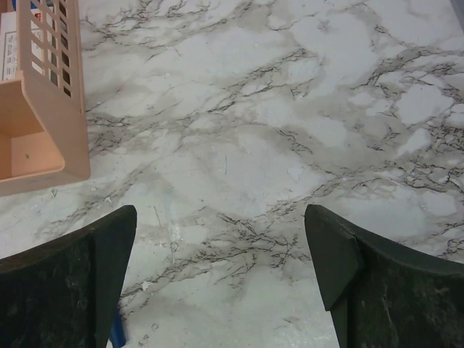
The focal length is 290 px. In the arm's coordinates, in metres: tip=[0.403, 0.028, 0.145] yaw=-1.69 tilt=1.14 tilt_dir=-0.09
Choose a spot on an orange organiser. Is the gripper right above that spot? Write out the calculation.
Orange organiser: pixel (36, 152)
Spot straight below the gripper: (233, 228)
Gap right in the image ≈ -0.205 m
Gap up in the image ≈ 0.079 m
Image right, in the arm's axes = (cos(yaw), sin(yaw)) = (cos(-1.69), sin(-1.69)) = (-0.119, -0.993)
Image up, in the arm's axes = (-sin(yaw), cos(yaw)) = (0.993, -0.119)
Move = gap right × image right + gap up × image up = -0.205 × (-0.119, -0.993) + 0.079 × (0.993, -0.119) = (0.103, 0.194) m
Target = tip + move = (0.403, 0.028) + (0.103, 0.194) = (0.506, 0.222) m
Distance to move = √(0.103² + 0.194²) = 0.220 m
Lined up (within 0.02 m)? 0.220 ≥ 0.02, so no
